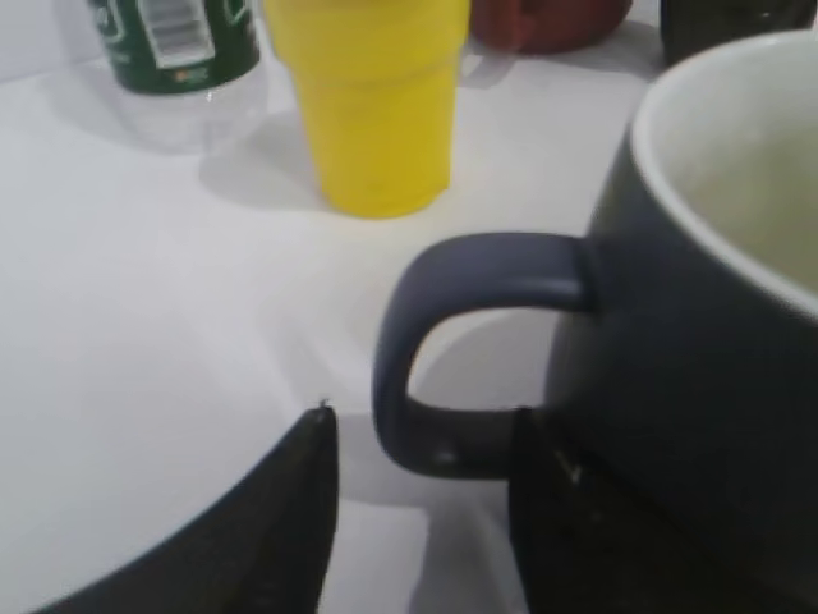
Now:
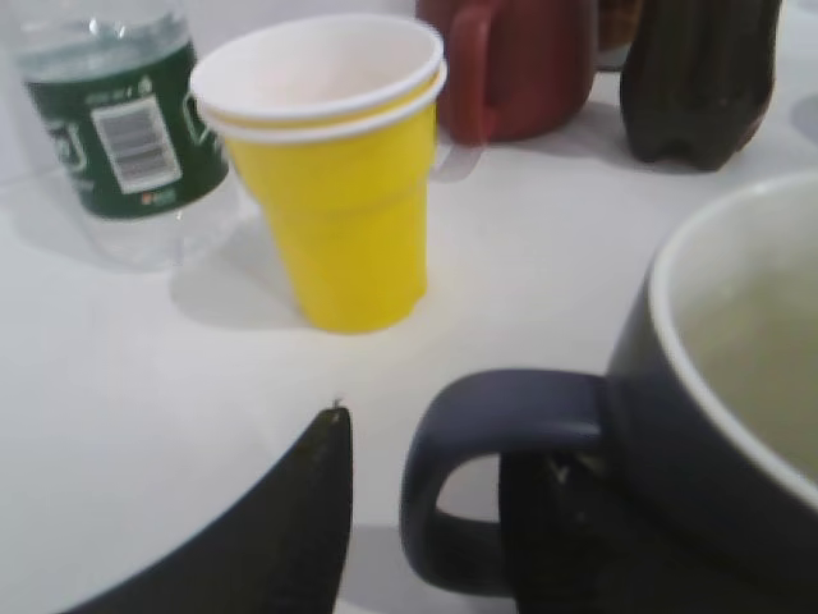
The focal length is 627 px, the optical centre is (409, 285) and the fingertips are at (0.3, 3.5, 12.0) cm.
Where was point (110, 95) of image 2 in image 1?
out of view
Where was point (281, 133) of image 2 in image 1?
out of view
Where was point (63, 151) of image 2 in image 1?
[101, 20]
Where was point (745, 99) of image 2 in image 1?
[789, 13]
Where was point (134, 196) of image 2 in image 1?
[169, 72]
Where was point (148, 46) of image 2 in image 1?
out of view
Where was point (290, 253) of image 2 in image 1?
[317, 128]
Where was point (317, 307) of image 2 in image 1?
[338, 188]
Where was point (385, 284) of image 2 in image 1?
[408, 168]
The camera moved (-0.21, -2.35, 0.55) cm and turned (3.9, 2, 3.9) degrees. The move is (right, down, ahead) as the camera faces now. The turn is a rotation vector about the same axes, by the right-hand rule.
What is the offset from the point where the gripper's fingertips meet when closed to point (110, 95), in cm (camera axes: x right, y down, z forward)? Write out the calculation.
In image 1: out of view, so can't triangulate
Depth by eye ≈ 20.3 cm
Right of the camera ≈ -9.5 cm
Down from the camera ≈ -6.1 cm
From the fingertips = (right, down, depth) - fingertips = (-9.5, -6.1, 20.3) - (0.3, 3.5, 12.0) = (-9.8, -9.6, 8.3) cm
Is that point where the fingertips would close? no
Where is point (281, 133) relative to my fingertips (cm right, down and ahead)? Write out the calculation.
In image 1: out of view, so can't triangulate
Depth by eye ≈ 15.5 cm
Right of the camera = (x - centre x) · depth / focal length = (281 - 409) · 15.5 / 627 = -3.2 cm
Down from the camera = (y - centre y) · depth / focal length = (133 - 285) · 15.5 / 627 = -3.8 cm
From the fingertips = (right, down, depth) - fingertips = (-3.2, -3.8, 15.5) - (0.3, 3.5, 12.0) = (-3.5, -7.3, 3.5) cm
Is that point where the fingertips would close? no
